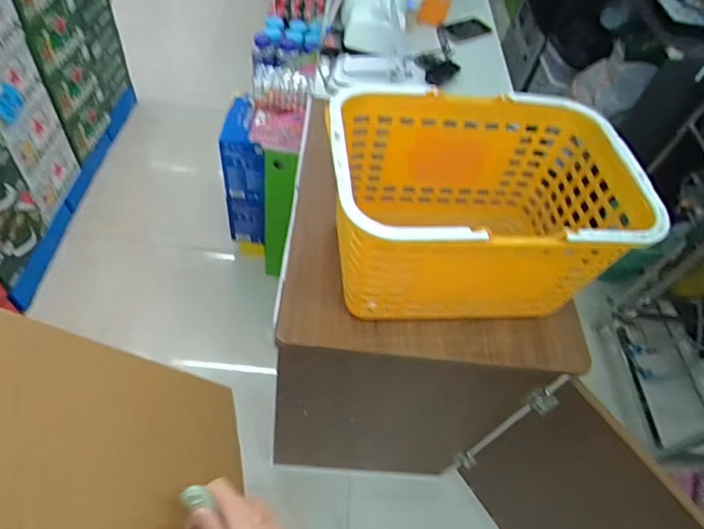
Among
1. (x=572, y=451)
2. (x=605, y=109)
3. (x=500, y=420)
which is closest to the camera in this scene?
(x=572, y=451)

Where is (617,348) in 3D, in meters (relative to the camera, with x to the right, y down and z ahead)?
(0.888, 0.281, 1.588)

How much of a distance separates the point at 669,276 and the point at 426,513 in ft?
3.574

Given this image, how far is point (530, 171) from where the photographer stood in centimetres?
82.2

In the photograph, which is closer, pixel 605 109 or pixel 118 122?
pixel 605 109

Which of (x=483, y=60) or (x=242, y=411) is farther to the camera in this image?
(x=242, y=411)

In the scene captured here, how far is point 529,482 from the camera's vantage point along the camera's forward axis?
1.011m

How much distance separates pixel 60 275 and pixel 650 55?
2.002m

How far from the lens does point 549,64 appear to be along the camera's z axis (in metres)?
2.084

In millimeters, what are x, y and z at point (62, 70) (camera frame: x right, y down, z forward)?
(-920, -617, 1509)

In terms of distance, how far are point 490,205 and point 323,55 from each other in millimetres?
571

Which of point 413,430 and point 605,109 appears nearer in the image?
point 413,430

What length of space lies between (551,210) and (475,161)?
15.4 centimetres

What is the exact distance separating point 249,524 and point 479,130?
0.639 m

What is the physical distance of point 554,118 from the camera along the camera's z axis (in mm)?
723

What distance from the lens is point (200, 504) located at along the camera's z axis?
1.522 feet

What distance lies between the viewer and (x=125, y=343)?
4.688 ft

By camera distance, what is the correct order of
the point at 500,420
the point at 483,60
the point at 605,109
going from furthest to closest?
the point at 605,109 > the point at 483,60 > the point at 500,420

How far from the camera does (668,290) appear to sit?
1.638 meters

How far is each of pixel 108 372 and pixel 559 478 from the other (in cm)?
84.4

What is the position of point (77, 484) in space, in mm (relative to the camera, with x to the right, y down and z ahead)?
(-241, 192, 416)

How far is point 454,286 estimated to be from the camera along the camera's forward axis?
0.676 meters

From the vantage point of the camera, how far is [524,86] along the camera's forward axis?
230.8cm
